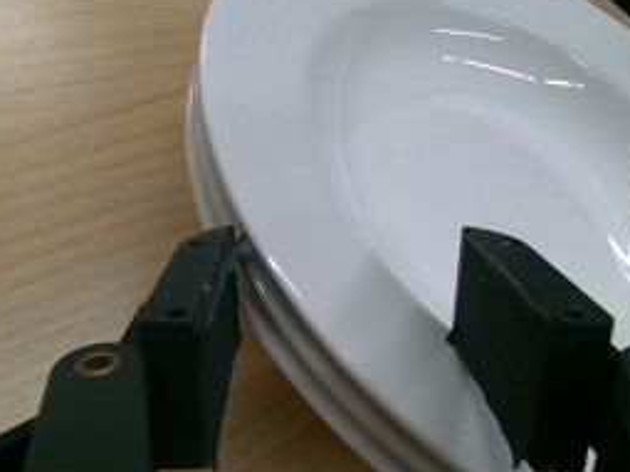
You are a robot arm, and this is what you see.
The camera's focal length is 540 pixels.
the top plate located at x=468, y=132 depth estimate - 20.1cm
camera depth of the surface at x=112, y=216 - 15.3cm
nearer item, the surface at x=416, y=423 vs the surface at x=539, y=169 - the surface at x=416, y=423
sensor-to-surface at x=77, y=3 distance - 19.7cm
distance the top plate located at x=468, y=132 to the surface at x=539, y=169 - 3.2cm
